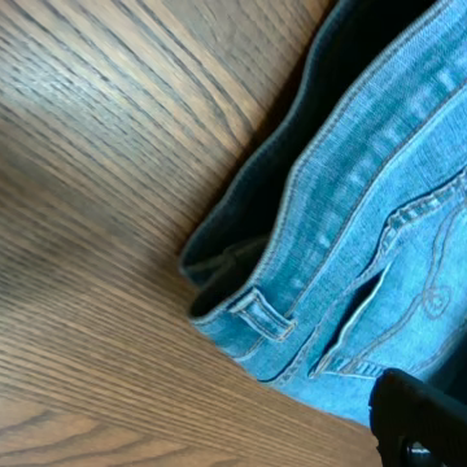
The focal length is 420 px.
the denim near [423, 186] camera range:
19.2 cm.
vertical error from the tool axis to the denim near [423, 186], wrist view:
0.8 cm up.
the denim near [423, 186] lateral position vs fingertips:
11.5 cm to the right.
